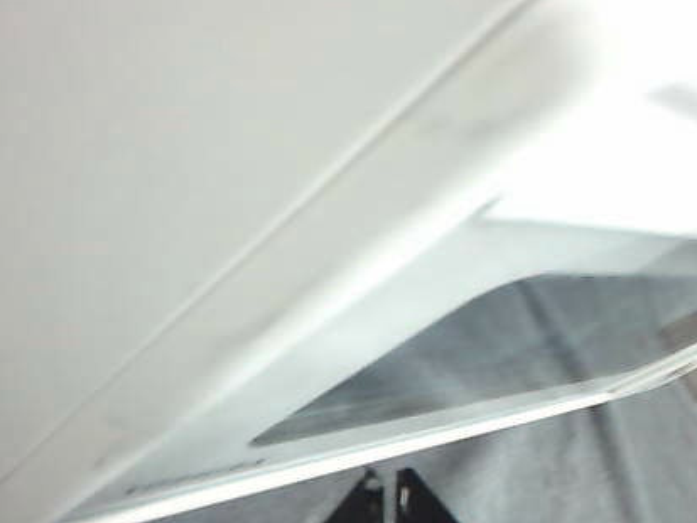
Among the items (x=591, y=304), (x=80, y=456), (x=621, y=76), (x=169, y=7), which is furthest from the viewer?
(x=591, y=304)

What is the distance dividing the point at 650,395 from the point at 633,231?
0.412m

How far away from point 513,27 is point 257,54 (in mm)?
40

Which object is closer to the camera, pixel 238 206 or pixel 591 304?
pixel 238 206

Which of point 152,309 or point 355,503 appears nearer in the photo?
point 355,503

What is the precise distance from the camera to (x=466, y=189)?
8.6 centimetres

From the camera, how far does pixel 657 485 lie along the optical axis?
17.50 inches

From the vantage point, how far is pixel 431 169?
0.087 metres

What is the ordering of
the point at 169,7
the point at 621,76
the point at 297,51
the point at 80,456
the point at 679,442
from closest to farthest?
1. the point at 621,76
2. the point at 297,51
3. the point at 169,7
4. the point at 80,456
5. the point at 679,442

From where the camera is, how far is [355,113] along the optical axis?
9.2 cm

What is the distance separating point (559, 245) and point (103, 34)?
0.085m

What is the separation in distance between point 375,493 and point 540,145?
5.7cm

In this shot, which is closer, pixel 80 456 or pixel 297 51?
pixel 297 51

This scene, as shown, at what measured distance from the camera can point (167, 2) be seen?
4.79 inches

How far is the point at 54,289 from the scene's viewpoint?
15.0 centimetres

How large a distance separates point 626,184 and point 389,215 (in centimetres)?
3.4

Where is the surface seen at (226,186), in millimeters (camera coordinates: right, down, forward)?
(-17, -11, 111)

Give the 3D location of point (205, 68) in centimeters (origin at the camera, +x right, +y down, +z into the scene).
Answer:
(-2.1, -2.8, 11.5)

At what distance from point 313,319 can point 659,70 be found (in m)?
0.053

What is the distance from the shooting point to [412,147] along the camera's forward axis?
87mm

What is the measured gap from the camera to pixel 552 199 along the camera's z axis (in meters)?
0.097

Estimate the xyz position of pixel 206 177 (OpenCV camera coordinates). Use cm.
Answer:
(-2.1, -1.2, 11.4)

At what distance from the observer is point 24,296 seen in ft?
0.522
